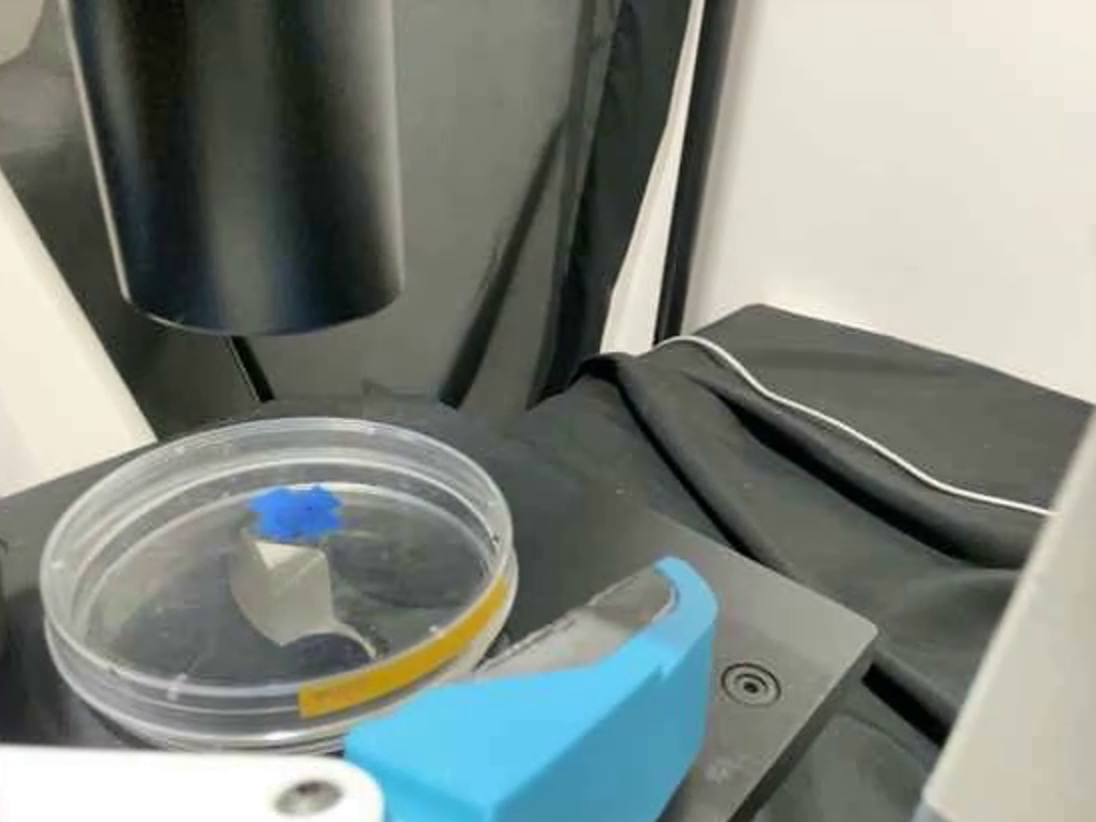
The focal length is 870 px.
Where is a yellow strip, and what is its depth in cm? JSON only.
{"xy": [369, 685], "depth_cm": 16.0}
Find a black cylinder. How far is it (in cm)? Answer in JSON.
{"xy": [245, 115], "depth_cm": 12.0}
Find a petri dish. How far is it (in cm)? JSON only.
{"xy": [155, 639], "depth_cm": 17.5}
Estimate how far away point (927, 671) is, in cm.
44.3
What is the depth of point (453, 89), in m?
0.801
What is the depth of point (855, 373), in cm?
75.2
